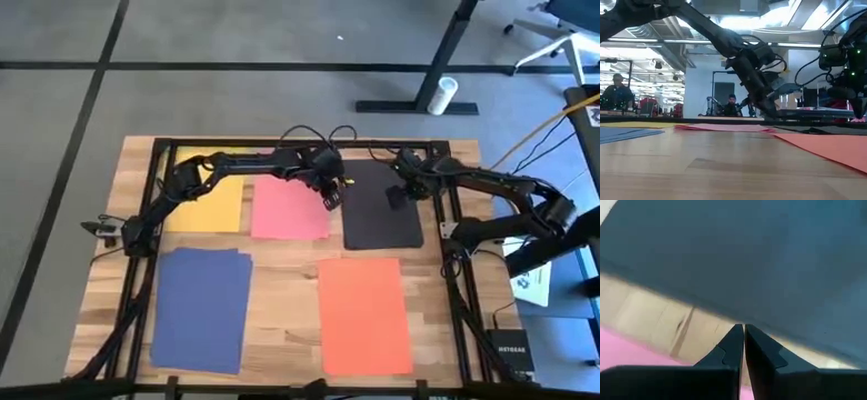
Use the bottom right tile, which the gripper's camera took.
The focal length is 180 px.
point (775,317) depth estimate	13.9 cm
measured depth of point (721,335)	12.9 cm
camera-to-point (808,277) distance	15.4 cm
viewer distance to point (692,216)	14.8 cm
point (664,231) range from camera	14.0 cm
